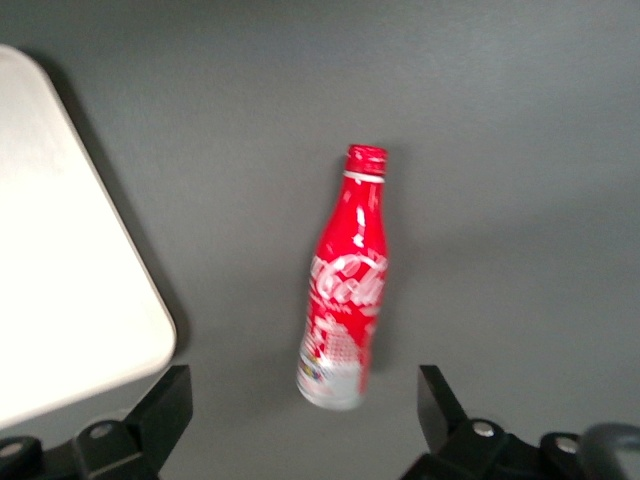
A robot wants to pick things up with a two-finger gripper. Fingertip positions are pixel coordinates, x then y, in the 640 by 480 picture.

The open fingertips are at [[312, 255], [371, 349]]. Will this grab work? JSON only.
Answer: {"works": false, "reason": "slips"}

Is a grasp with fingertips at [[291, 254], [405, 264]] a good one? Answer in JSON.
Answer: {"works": true}

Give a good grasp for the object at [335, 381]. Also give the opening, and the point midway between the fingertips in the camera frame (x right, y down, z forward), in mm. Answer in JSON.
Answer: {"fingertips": [[297, 270], [393, 282]], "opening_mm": 73, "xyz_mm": [16, 27, 290]}

